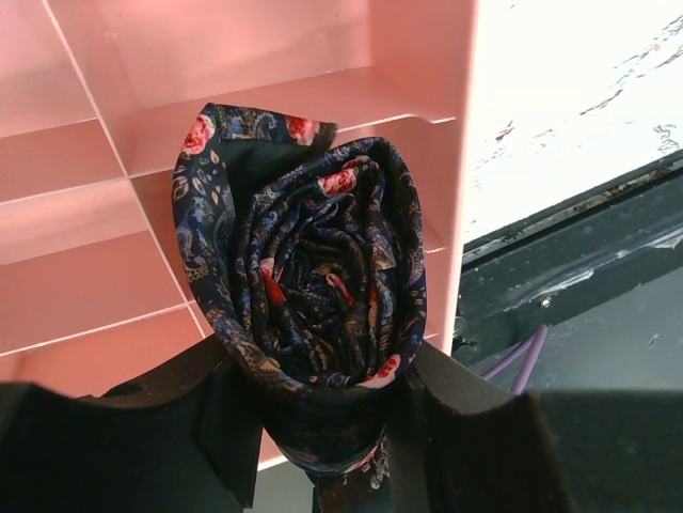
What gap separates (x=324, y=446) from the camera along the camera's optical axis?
9.8 centimetres

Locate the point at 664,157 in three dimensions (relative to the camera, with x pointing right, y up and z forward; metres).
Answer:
(0.244, 0.079, 0.315)

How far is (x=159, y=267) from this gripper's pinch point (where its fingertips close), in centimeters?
9.1

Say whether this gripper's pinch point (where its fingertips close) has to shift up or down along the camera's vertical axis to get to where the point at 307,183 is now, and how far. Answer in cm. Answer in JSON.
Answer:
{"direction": "up", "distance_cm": 4.0}

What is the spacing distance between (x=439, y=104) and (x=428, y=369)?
108 millimetres

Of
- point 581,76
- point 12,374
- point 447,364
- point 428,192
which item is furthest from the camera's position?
point 581,76

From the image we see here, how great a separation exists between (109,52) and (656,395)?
184mm

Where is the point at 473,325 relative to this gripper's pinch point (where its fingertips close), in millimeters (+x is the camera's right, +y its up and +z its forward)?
(119, -37, 216)

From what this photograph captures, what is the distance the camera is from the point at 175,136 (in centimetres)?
15.8

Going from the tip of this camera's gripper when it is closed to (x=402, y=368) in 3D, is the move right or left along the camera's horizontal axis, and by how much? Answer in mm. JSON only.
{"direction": "right", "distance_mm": 18}

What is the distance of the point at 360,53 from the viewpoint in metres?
0.199

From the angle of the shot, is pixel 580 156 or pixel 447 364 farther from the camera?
pixel 580 156

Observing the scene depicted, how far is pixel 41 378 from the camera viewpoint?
21.2 centimetres

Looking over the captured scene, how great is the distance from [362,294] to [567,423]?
0.251 ft

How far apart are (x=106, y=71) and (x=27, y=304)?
10.9cm

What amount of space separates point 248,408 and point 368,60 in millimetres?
172

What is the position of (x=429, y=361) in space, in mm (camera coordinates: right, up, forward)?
(18, -21, 89)

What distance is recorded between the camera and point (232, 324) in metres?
0.084

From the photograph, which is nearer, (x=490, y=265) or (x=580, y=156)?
(x=580, y=156)

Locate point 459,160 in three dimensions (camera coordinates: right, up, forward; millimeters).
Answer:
(43, 37, 154)

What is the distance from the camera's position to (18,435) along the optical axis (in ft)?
0.110

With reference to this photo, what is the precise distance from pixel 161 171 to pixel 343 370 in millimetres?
93

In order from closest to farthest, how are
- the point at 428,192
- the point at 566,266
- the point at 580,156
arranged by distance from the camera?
1. the point at 428,192
2. the point at 580,156
3. the point at 566,266

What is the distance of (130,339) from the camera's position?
22.9 cm

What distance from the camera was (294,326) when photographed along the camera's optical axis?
10.6 cm

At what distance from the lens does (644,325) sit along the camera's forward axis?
46.8cm

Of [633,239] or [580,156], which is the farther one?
[633,239]
